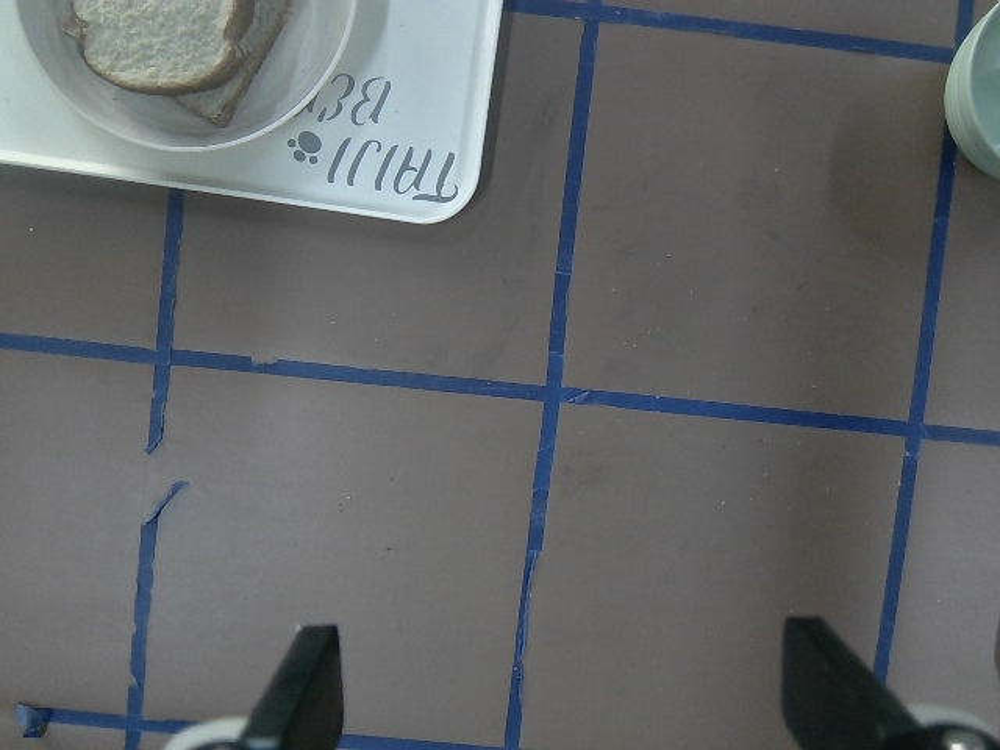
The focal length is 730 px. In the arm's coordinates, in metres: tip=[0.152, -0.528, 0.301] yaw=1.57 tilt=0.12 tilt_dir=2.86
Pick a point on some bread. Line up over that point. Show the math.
Bread: at (147, 46)
Where the gripper would land: (508, 468)
Gap right in the picture ≈ -0.201 m
Gap up in the picture ≈ 0.250 m
Picture right, in the arm's axes = (cos(yaw), sin(yaw)) = (cos(1.57), sin(1.57)) = (0.001, 1.000)
Picture up, in the arm's axes = (-sin(yaw), cos(yaw)) = (-1.000, 0.001)
Move = gap right · picture right + gap up · picture up = -0.201 · (0.001, 1.000) + 0.250 · (-1.000, 0.001) = (-0.250, -0.201) m
Target = tip + move = (0.152, -0.528) + (-0.250, -0.201) = (-0.098, -0.729) m
Length of the move = √((-0.250)² + (-0.201)²) = 0.321 m
Lined up to begin with (within 0.02 m)? 0.321 ≥ 0.02, so no
